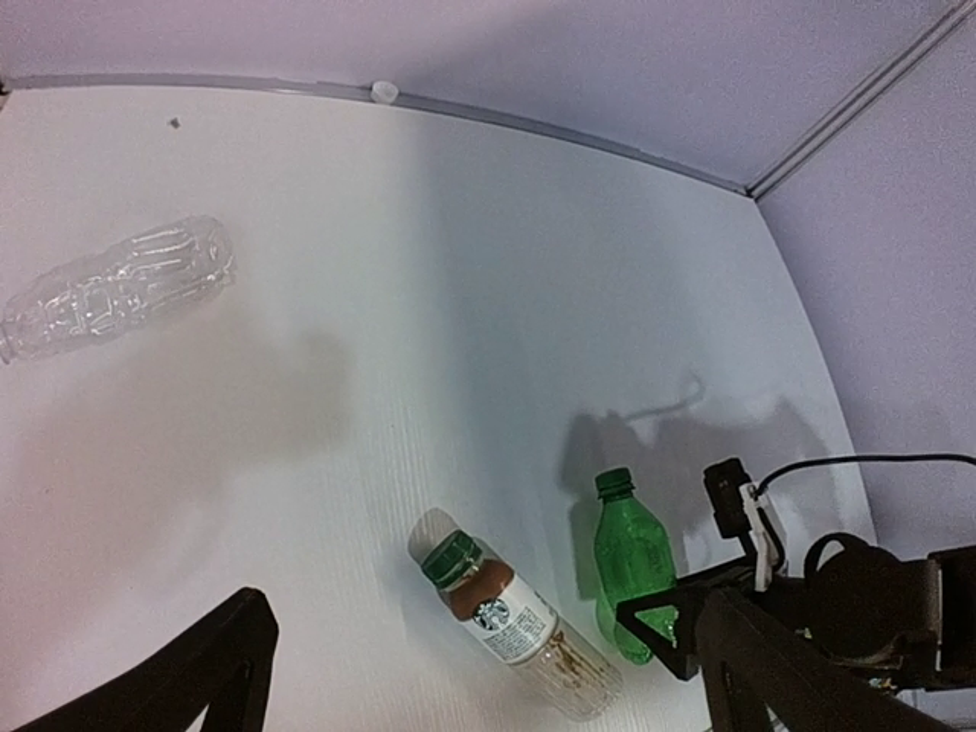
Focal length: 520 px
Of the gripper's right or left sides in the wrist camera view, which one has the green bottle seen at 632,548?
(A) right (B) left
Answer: A
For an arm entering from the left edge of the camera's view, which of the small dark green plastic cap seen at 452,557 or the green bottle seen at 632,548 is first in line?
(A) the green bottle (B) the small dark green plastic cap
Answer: B
